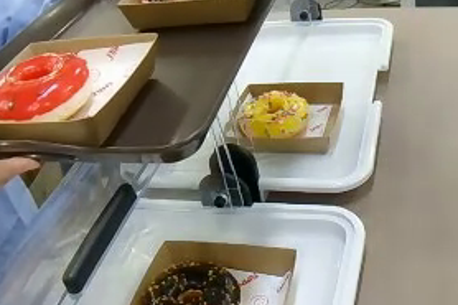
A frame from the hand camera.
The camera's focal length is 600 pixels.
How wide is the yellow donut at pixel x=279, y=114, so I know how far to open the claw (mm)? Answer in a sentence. The width of the yellow donut at pixel x=279, y=114 is 90 mm.
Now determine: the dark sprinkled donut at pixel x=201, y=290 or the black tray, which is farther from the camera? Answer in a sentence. Between the black tray and the dark sprinkled donut at pixel x=201, y=290, the one that lies farther from the camera is the dark sprinkled donut.
